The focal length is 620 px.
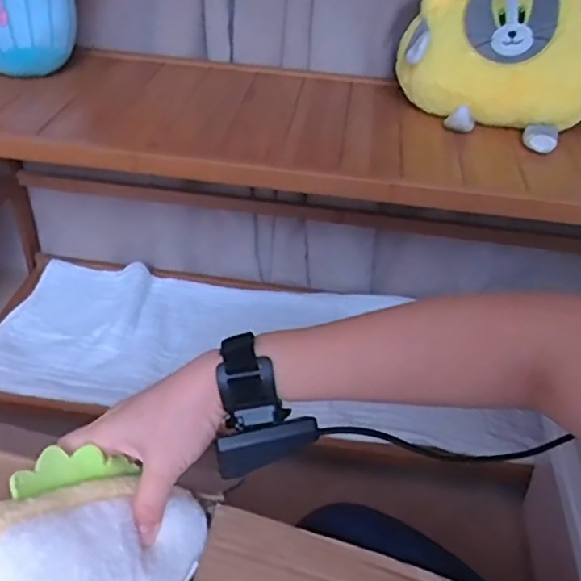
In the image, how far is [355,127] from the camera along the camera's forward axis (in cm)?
69.2

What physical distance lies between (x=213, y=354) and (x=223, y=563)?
150mm

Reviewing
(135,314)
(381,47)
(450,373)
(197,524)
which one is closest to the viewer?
(450,373)

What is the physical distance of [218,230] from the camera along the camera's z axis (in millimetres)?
983

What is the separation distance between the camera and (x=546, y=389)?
36.5cm

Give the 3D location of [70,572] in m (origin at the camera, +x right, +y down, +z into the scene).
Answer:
(-0.121, 0.155, 0.340)

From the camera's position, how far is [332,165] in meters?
0.623

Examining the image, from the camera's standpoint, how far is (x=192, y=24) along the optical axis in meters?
0.795

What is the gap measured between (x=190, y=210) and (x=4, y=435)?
16.92 inches

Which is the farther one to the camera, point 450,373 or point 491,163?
point 491,163

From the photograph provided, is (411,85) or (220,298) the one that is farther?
(220,298)

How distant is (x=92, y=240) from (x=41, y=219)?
87 mm

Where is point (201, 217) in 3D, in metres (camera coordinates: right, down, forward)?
(-0.140, -0.115, 0.971)

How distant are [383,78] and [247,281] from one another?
395mm

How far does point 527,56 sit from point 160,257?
632 mm

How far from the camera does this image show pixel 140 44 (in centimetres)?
82.6

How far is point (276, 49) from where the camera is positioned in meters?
0.809

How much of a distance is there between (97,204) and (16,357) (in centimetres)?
28.4

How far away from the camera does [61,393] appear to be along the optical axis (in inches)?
31.28

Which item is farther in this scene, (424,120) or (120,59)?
(120,59)

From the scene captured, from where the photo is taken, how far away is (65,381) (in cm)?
81.7

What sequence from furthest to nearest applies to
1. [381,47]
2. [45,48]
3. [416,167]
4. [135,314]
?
[135,314], [381,47], [45,48], [416,167]

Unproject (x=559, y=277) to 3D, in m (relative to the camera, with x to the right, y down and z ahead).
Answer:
(0.412, -0.019, 0.947)
